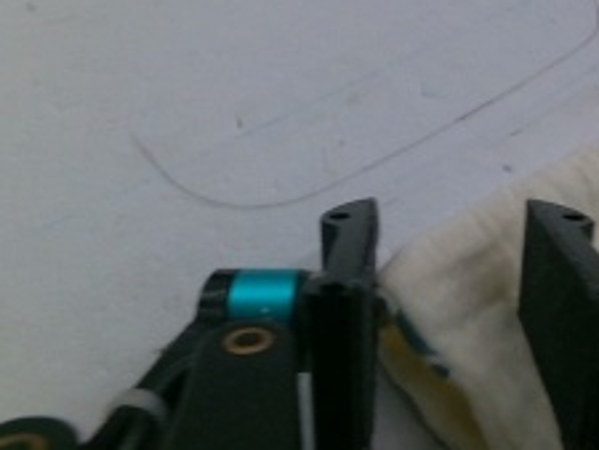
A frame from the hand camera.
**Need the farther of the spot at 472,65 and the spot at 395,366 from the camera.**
spot at 472,65

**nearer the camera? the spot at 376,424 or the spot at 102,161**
spot at 376,424

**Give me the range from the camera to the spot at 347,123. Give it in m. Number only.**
0.143

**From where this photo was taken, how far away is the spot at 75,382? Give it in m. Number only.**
0.111

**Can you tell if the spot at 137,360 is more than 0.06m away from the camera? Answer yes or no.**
yes

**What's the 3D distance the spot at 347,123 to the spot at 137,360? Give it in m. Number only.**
0.072

